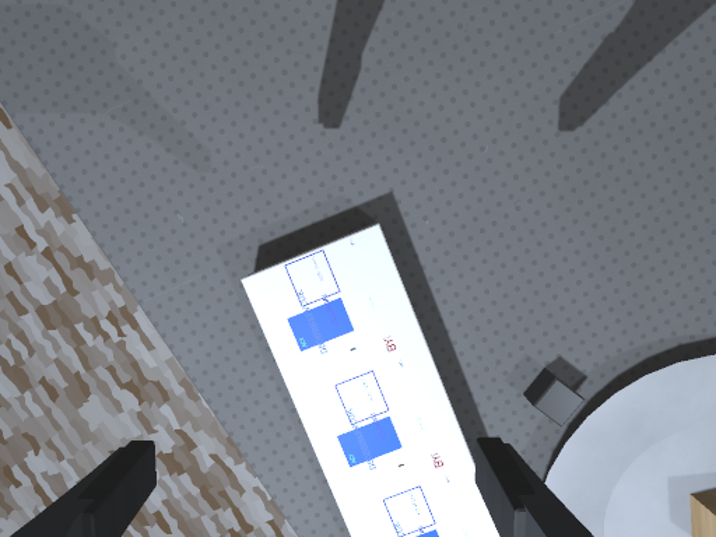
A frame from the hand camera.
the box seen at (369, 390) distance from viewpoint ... 324 mm.
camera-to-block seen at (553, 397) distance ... 338 mm.
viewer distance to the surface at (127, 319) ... 1181 mm.
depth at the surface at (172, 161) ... 349 mm.
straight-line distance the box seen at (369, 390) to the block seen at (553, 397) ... 121 mm.
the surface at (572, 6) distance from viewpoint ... 335 mm.
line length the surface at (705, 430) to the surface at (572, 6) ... 300 mm.
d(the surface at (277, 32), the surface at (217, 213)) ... 125 mm.
